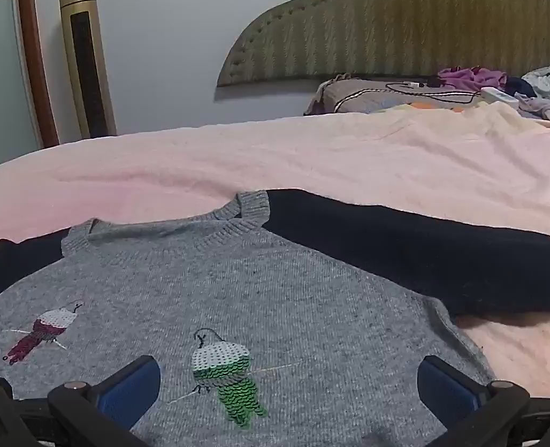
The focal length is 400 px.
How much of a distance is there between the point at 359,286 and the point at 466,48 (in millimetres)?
1526

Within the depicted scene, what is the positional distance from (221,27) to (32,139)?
0.887 metres

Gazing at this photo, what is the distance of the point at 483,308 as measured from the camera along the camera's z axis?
0.776 ft

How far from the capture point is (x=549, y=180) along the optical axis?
0.434 metres

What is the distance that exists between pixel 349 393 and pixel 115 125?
144.3 centimetres

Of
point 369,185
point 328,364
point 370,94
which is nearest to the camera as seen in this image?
point 328,364

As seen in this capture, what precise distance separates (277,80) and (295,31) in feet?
0.682

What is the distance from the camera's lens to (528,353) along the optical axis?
20.7cm

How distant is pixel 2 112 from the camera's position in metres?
1.206

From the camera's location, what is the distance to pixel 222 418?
0.603 ft

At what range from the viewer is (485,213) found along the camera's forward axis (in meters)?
0.372

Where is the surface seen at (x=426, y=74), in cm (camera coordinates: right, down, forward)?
(59.4, -61.1, 145.3)

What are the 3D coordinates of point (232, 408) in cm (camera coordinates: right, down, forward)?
(-2.3, 9.4, 19.0)

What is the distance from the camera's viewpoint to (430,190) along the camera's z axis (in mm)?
429

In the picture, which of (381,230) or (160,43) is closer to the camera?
(381,230)

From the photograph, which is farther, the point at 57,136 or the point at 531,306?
the point at 57,136

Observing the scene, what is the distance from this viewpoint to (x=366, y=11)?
53.26 inches

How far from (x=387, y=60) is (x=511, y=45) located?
559 mm

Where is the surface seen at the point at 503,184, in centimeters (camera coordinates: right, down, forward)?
(27.3, -5.3, 42.9)

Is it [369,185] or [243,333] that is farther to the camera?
[369,185]

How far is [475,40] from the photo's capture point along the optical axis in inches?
53.90

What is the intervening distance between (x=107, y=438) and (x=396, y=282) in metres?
0.236

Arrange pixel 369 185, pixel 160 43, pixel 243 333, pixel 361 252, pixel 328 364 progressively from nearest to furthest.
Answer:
pixel 328 364 < pixel 243 333 < pixel 361 252 < pixel 369 185 < pixel 160 43
